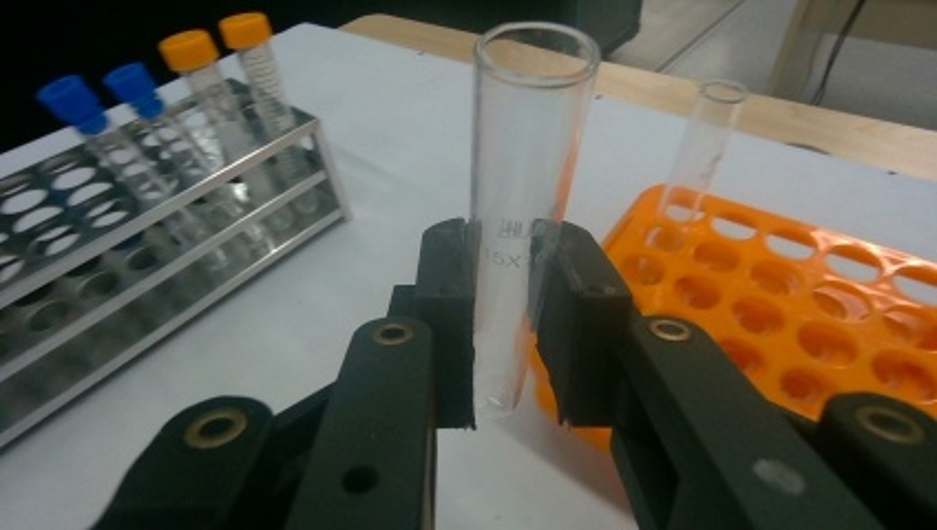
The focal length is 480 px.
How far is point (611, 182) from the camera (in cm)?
31.7
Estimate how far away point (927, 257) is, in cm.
24.8
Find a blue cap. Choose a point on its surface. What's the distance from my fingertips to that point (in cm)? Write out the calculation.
Where the fingertips would meet: at (505, 292), depth ≈ 11.2 cm
Blue cap: at (69, 98), depth ≈ 19.0 cm
Ahead = object depth − fingertip depth = 19.0 − 11.2 = 7.8 cm
Right of the fingertips ≈ -16.8 cm
Down from the fingertips ≈ -7.3 cm
Straight-line distance = √(ahead² + right² + down²) = √(7.8² + (-16.8)² + (-7.3)²) = 19.9 cm
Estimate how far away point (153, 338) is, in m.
0.248
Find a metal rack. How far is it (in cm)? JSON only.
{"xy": [104, 283], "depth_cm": 23.3}
